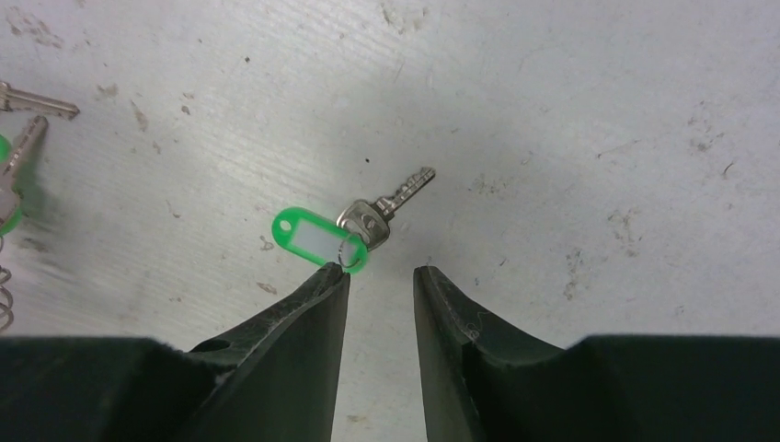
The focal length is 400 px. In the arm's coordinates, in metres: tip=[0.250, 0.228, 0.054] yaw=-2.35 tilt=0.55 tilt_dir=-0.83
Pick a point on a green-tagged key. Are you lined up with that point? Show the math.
Green-tagged key: at (316, 238)
Spot straight below the gripper: (377, 225)
Offset right in the picture: about -0.029 m
Offset up in the picture: about -0.006 m
Picture right, in the arm's axes = (cos(yaw), sin(yaw)) = (cos(-2.35), sin(-2.35)) = (-0.703, -0.711)
Picture up, in the arm's axes = (-sin(yaw), cos(yaw)) = (0.711, -0.703)
Move = offset right * picture right + offset up * picture up = -0.029 * (-0.703, -0.711) + (-0.006) * (0.711, -0.703) = (0.016, 0.025) m
Goal = tip + move = (0.250, 0.228) + (0.016, 0.025) = (0.266, 0.253) m
Length of the move = sqrt(0.016^2 + 0.025^2) = 0.030 m
Lined up (within 0.02 m)? 0.030 >= 0.02, so no
